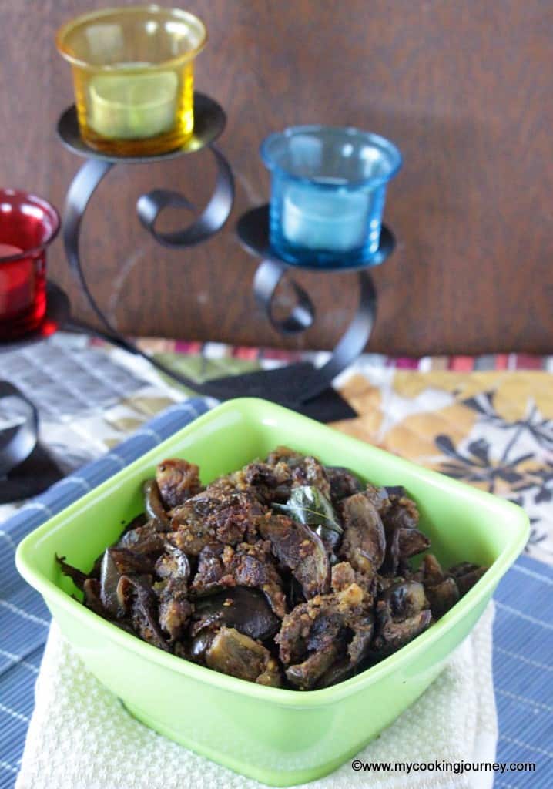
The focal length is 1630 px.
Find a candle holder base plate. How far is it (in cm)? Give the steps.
Pixel: (196, 142)
Edge pixels: (63, 142), (224, 125)
Size in pixels = sqrt((224 - 63)^2 + (142 - 125)^2) = 162 px
True size ≈ 7.9 cm
Distance from the camera = focal length * true size / size in pixels = 1630 * 7.9 / 162 = 79.5 cm
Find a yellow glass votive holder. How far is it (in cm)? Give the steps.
Pixel: (133, 76)
Edge pixels: (129, 7), (139, 156)
Size in pixels = sqrt((139 - 129)^2 + (156 - 7)^2) = 149 px
True size ≈ 7.1 cm
Distance from the camera = focal length * true size / size in pixels = 1630 * 7.1 / 149 = 77.7 cm
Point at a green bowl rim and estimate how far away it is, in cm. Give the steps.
Pixel: (245, 686)
Edge pixels: (28, 579), (505, 571)
Size in pixels = sqrt((505 - 28)^2 + (579 - 571)^2) = 477 px
True size ≈ 17.4 cm
Distance from the camera = focal length * true size / size in pixels = 1630 * 17.4 / 477 = 59.5 cm
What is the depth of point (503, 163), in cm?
85.4
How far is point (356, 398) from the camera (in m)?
0.885
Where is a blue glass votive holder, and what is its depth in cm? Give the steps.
Pixel: (328, 193)
Edge pixels: (319, 264), (334, 127)
Size in pixels = sqrt((334 - 319)^2 + (264 - 127)^2) = 138 px
True size ≈ 6.8 cm
Distance from the camera = focal length * true size / size in pixels = 1630 * 6.8 / 138 = 80.3 cm
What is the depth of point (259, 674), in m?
0.592
